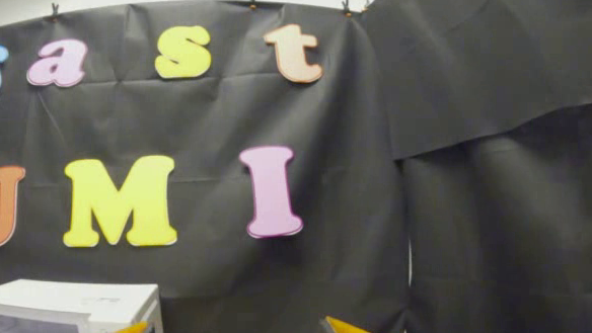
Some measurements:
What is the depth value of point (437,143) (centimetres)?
91.0
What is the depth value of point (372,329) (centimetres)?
93.9
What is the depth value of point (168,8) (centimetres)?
107.3
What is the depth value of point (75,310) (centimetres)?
44.9
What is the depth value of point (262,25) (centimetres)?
116.3
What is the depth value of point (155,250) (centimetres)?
85.7
